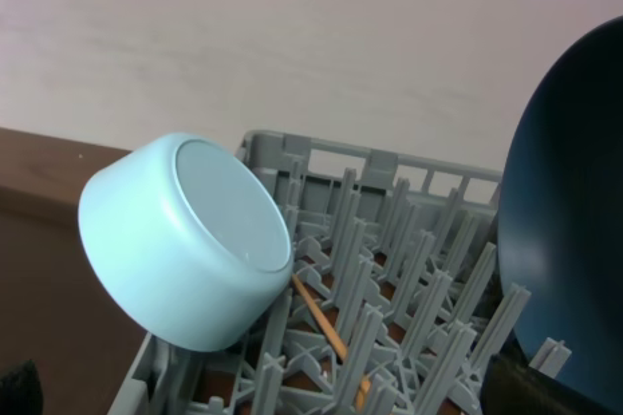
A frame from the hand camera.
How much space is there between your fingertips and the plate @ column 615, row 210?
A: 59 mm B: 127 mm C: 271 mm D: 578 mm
C: 271 mm
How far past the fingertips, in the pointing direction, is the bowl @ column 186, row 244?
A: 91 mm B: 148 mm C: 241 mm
A: 91 mm
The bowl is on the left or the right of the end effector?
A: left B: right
A: left
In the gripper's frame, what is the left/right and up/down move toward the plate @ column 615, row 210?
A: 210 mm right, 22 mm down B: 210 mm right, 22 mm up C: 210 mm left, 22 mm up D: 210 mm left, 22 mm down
A: 210 mm right, 22 mm down
